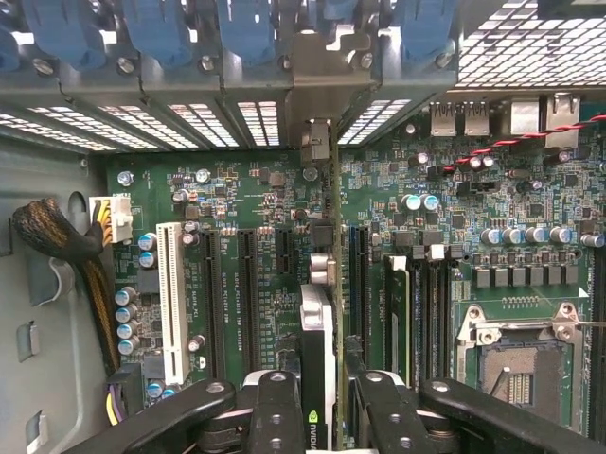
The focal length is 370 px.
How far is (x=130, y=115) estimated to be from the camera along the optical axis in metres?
0.120

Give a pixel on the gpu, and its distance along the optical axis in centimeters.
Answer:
(319, 312), 13.6 centimeters

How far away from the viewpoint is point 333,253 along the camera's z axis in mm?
151

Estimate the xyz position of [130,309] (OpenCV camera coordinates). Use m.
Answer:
(-0.094, 0.043, 0.203)

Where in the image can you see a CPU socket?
(516, 364)

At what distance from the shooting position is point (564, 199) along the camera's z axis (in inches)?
8.38

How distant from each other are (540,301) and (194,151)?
21.5 centimetres

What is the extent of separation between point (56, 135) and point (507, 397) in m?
0.267

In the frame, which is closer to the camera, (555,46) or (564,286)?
(555,46)

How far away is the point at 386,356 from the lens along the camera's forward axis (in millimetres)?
213

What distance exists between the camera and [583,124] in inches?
6.40

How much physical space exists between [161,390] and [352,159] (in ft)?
0.544

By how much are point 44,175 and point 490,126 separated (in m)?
0.218

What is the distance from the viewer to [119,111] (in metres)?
0.113

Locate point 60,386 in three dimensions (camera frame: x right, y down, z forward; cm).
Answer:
(-11.0, 7.0, 16.7)

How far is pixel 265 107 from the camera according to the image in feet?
0.378

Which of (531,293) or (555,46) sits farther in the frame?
(531,293)

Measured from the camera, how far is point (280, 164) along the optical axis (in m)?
0.205
